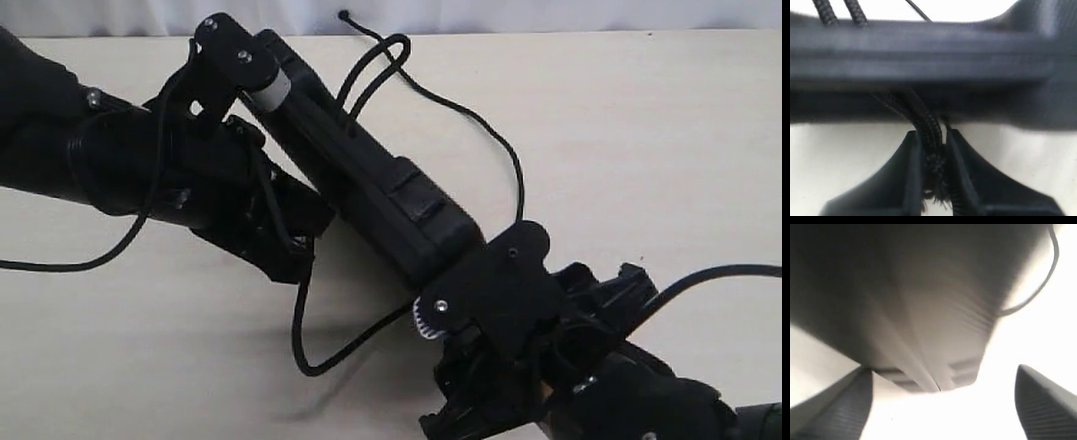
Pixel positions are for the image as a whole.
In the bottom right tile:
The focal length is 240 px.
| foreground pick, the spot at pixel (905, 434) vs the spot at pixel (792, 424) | The spot at pixel (792, 424). |
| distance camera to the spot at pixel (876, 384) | 205 millimetres. |
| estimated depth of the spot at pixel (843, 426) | 88 millimetres. |
